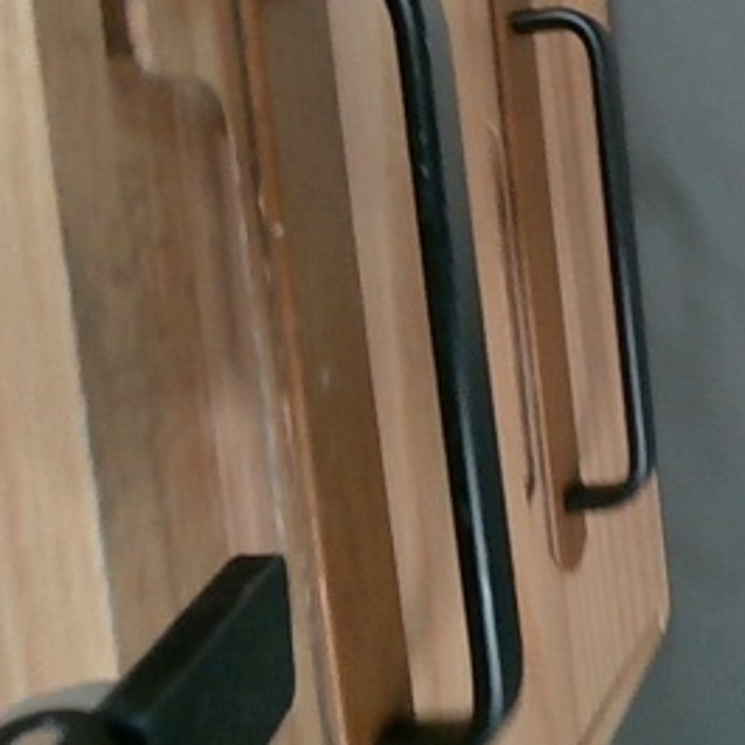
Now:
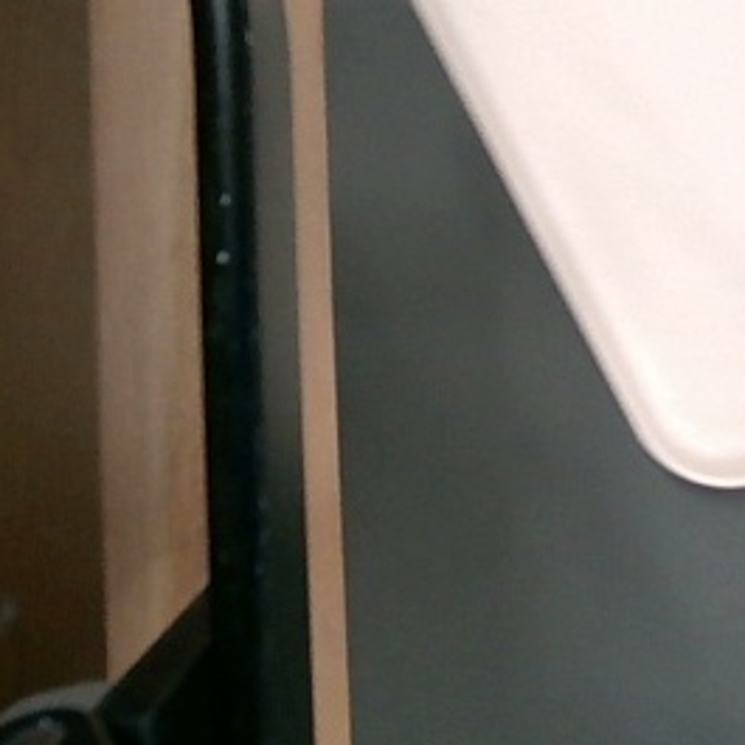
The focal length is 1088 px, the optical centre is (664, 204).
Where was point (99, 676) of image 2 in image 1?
moved
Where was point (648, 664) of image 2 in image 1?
out of view
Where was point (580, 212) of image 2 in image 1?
out of view
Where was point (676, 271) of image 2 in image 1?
out of view
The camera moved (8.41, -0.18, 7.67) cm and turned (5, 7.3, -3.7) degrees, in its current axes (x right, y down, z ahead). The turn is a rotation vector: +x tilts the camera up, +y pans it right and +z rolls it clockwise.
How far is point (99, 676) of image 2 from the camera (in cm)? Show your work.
Match in image 1: it moved, so can't triangulate
Estimated depth: about 14.5 cm
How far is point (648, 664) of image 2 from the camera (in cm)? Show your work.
Match in image 1: out of view, so can't triangulate
Estimated depth: about 38.6 cm
